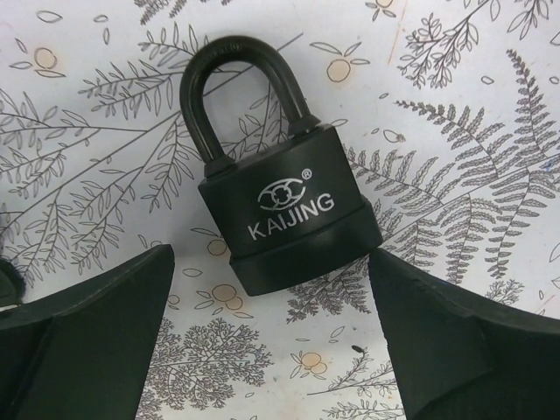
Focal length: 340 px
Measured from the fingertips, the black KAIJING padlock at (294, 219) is 3.5 centimeters away.
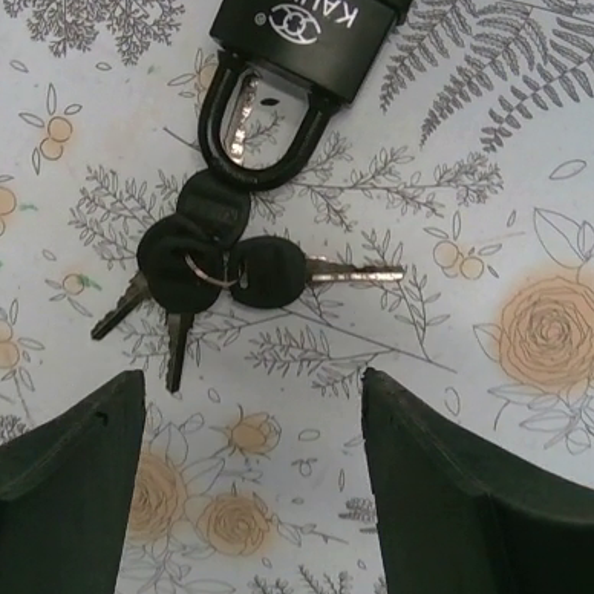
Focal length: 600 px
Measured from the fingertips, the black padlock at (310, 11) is 11.7 centimeters away.
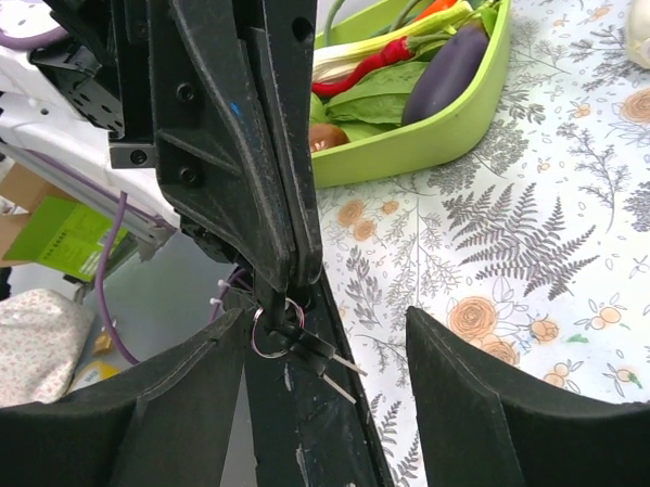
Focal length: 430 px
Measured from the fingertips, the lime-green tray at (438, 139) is 31.9 centimeters away.
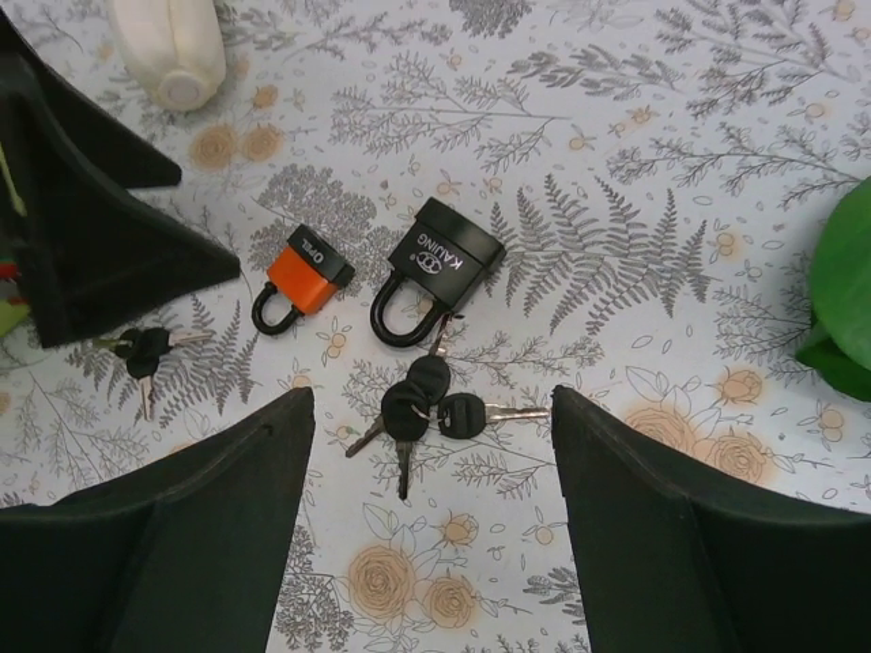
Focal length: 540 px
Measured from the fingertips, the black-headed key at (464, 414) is 16.3 centimeters away.
